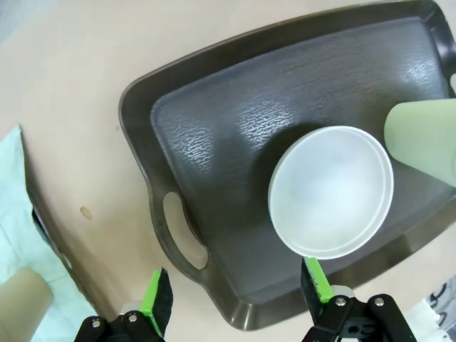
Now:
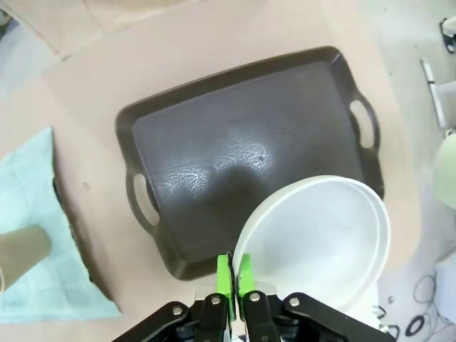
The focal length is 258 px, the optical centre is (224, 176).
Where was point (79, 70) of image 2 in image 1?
[53, 28]
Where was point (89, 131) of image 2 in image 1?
[78, 126]
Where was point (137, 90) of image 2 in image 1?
[155, 49]
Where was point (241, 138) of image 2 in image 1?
hidden
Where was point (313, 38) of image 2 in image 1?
out of view
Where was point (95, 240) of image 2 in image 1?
[111, 282]
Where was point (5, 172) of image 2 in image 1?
out of view
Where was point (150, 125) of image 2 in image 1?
[183, 110]
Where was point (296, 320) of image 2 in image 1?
on the gripper
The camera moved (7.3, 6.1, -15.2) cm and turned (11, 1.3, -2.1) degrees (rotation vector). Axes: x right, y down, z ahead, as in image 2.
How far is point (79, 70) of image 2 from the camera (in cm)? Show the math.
Same point in image 1: (53, 28)
Lens distortion: too large to triangulate
Depth ≈ 35.2 cm
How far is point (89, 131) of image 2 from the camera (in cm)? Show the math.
Same point in image 1: (78, 126)
Lens distortion: too large to triangulate
Depth ≈ 36.7 cm
